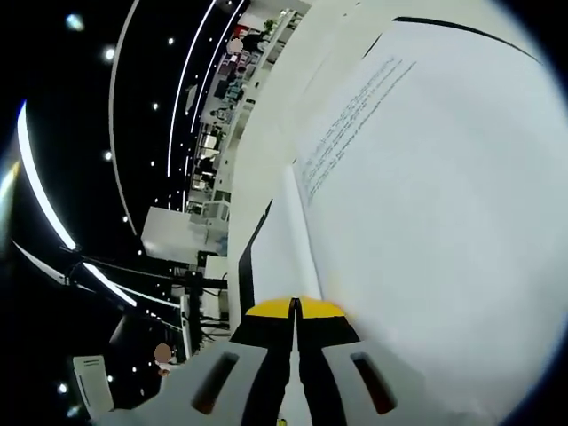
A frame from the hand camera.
Which is further off, point (360, 262) or point (163, 229)?

Point (163, 229).

How far is point (357, 301) from where the picture was taken in millimetres?

85 millimeters.

Which object lies further away from the lens, point (153, 224) or point (370, 150)?

Point (153, 224).

What distance separates point (409, 83) from the camera in millimetres?

66 millimeters.

Distance of point (400, 307) from the lens in millimetres?

62 millimeters.

How far are point (360, 262) and point (409, 83) from each other in millimetres?

101 millimeters.

